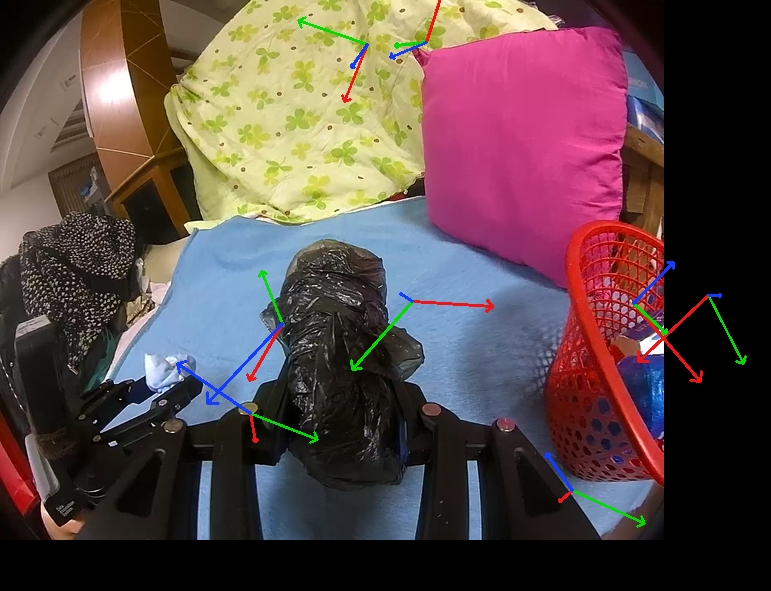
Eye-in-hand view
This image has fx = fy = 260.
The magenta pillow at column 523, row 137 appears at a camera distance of 0.190 m.
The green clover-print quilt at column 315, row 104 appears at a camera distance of 0.752 m.
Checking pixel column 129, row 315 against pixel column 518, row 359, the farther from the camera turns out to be pixel column 129, row 315.
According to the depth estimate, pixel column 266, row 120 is 0.787 m from the camera.
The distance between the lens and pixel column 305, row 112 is 0.770 m.
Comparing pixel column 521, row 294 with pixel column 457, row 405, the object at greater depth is pixel column 521, row 294.
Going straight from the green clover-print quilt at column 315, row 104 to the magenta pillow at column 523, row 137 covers 0.817 m.
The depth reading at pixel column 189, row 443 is 0.063 m.
